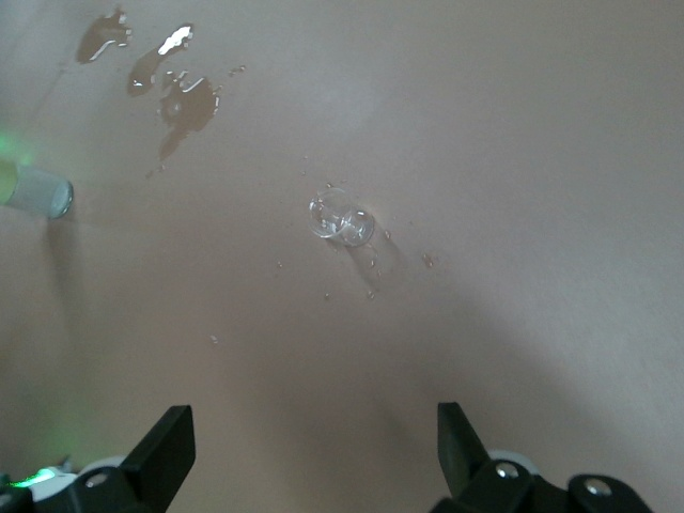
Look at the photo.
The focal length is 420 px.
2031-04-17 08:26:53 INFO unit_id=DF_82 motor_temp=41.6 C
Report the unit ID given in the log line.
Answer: DF_82
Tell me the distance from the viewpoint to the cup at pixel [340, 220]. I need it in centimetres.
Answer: About 47 cm from the camera.
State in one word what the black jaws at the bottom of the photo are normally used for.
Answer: Gripping
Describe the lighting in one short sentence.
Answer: The scene is rather dim, with soft shadows and a green glow at the left.
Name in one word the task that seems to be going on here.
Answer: Grasping
